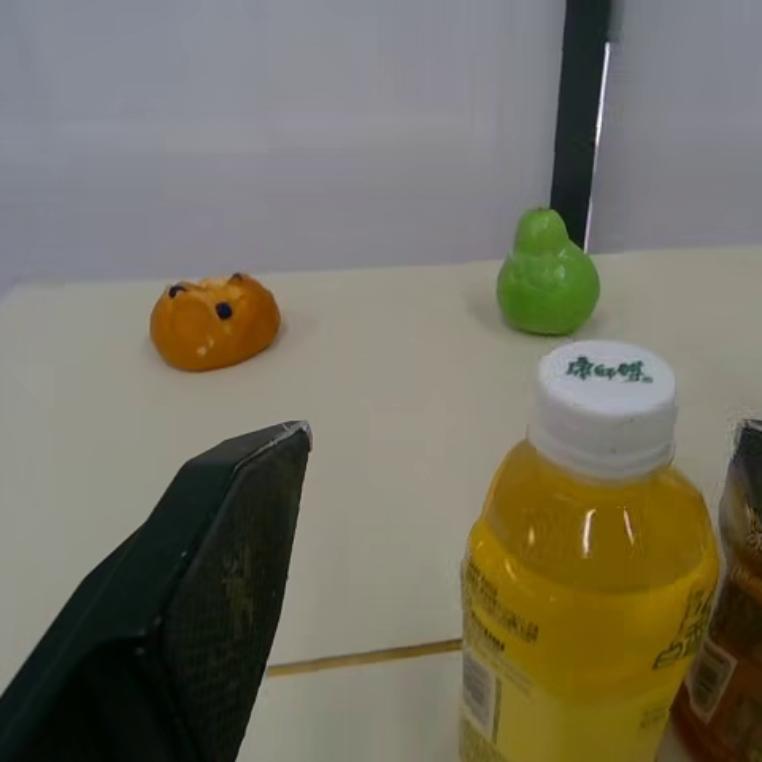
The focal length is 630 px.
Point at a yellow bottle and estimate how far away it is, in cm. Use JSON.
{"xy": [591, 573], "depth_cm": 12.3}
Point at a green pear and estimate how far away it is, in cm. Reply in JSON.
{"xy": [546, 278], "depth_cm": 43.3}
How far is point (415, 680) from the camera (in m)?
0.230
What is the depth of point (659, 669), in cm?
13.1
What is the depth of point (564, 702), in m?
0.134
